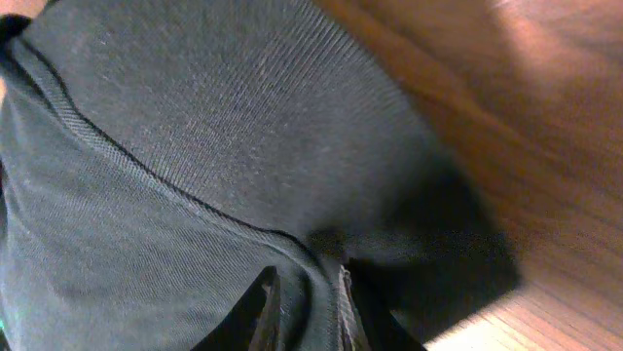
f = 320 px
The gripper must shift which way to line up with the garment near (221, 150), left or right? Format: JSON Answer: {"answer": "left"}
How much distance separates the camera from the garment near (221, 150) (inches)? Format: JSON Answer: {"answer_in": 4.5}
